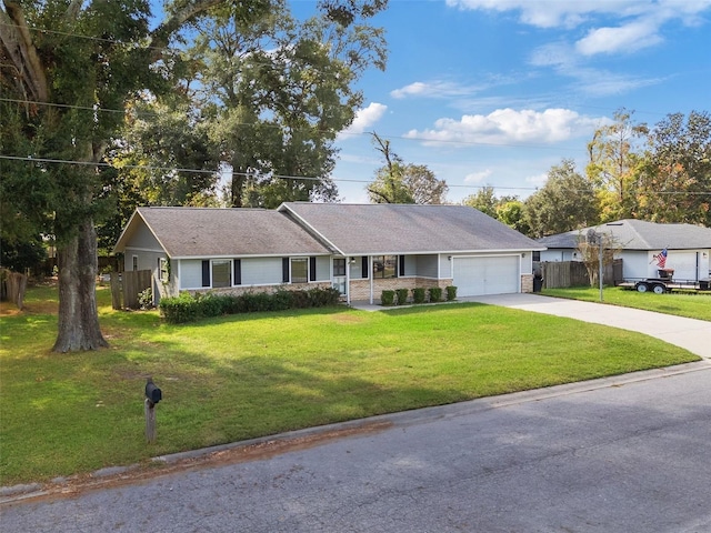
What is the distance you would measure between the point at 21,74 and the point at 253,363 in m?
8.48

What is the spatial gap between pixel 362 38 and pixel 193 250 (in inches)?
918

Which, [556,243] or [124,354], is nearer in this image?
[124,354]

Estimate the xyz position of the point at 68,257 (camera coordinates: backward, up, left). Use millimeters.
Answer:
(-14266, 243, 7392)

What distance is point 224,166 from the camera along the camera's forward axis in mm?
35531

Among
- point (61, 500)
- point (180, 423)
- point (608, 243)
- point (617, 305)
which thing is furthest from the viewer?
point (608, 243)

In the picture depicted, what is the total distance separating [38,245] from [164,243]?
970 centimetres

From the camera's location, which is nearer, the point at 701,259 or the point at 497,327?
the point at 497,327

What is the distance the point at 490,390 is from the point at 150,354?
27.4 feet

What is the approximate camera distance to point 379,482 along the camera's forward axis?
6.39m

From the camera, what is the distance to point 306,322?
60.7 ft

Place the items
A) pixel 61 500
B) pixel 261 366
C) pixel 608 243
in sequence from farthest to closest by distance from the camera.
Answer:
pixel 608 243, pixel 261 366, pixel 61 500

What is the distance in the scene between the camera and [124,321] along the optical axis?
1953 centimetres

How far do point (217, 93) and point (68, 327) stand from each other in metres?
25.3

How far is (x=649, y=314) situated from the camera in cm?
2030

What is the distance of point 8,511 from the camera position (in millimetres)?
5785

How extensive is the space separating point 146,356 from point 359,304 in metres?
11.6

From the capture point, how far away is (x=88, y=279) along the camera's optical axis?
14.7 metres

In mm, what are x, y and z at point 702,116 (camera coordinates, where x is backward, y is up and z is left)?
(-42688, 11594, -26740)

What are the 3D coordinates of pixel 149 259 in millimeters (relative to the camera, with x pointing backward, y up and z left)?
(-24953, 325, 9279)

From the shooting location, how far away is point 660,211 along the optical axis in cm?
4441

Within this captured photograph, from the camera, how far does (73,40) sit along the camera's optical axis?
12812mm

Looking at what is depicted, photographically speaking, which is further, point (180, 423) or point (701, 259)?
point (701, 259)
